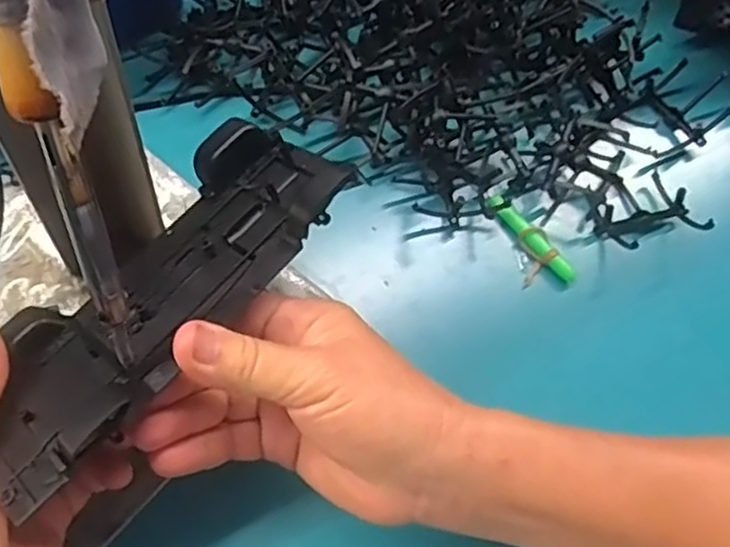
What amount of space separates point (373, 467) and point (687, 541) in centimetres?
12.3

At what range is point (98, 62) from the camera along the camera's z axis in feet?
0.670

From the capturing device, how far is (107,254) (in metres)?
0.236

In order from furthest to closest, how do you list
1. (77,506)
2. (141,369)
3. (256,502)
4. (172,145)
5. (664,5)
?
(664,5) → (172,145) → (256,502) → (77,506) → (141,369)

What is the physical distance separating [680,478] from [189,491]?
0.695 feet

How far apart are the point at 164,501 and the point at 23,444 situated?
8.9 cm

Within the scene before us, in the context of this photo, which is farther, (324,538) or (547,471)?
(324,538)

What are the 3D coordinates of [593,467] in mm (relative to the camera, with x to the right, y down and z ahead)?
(87, 75, 287)

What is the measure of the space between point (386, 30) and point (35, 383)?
29.1 cm

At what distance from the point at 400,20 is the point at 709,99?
9.15 inches

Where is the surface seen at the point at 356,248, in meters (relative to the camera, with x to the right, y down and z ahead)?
(-0.006, -0.014, 0.397)

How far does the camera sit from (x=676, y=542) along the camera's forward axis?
0.290 metres

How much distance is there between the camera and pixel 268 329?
11.86 inches

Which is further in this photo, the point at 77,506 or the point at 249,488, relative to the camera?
the point at 249,488

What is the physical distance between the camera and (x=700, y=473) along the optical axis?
0.984 ft

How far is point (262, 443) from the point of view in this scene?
307 mm

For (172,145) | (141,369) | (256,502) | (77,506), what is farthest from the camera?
(172,145)

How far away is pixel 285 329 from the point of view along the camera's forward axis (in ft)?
0.984

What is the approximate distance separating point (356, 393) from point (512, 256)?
0.589 ft

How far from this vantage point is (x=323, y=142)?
16.95 inches

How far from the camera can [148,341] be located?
284 mm

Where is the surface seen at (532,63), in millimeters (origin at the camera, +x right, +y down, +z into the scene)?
(101, -130, 456)

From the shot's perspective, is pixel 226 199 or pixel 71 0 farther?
pixel 226 199
